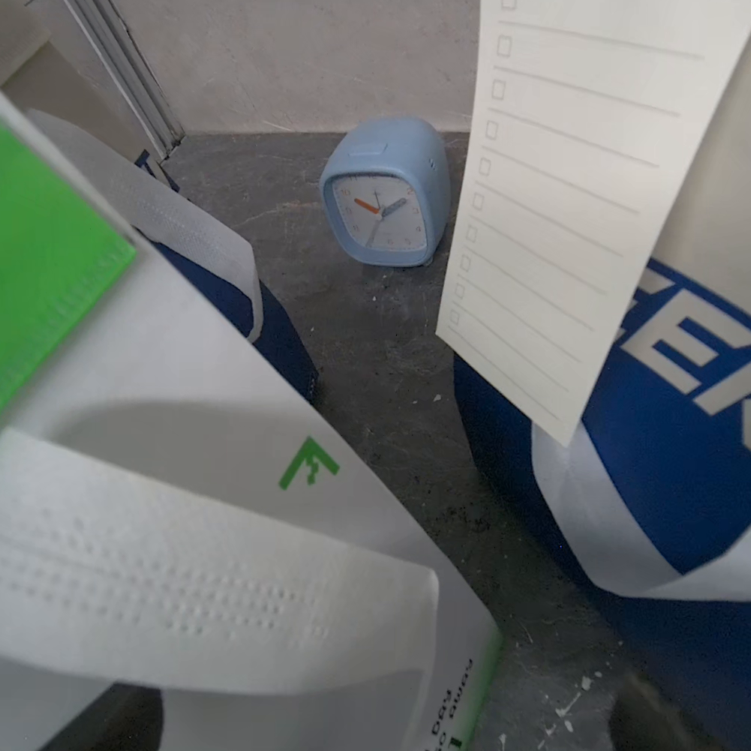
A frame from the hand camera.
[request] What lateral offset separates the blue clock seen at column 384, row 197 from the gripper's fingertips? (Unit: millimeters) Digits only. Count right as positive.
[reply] -10
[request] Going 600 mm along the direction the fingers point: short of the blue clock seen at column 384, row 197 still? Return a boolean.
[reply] false
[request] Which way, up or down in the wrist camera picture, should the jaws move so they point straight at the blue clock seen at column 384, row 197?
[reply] up
